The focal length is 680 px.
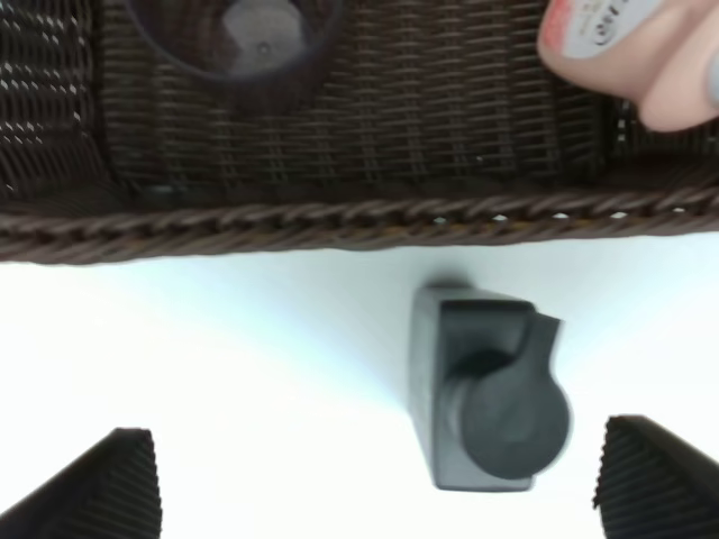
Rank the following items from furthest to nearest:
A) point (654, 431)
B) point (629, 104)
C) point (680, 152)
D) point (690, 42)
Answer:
point (629, 104)
point (680, 152)
point (690, 42)
point (654, 431)

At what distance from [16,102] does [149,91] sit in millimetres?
60

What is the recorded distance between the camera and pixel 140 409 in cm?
31.5

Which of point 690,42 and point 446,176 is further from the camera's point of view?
point 446,176

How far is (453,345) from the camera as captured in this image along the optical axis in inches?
8.44

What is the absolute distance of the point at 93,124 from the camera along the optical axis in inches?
11.91

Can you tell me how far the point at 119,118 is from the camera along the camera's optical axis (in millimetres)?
305

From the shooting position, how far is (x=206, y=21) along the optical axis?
1.001 feet

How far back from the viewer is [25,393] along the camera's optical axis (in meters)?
0.313

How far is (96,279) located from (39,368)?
48mm

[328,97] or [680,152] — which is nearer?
[680,152]

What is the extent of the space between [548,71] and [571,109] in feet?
0.064

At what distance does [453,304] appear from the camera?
22.1 centimetres

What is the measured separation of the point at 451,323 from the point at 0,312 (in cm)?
21.4

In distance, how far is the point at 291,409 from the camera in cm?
31.6

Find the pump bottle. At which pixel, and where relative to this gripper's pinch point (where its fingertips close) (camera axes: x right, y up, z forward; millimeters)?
(490,387), offset (31, -1, 63)

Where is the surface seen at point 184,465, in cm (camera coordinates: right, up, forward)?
(-8.3, -8.8, 31.6)

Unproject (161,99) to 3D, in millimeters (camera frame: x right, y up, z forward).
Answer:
(-91, 78, 306)
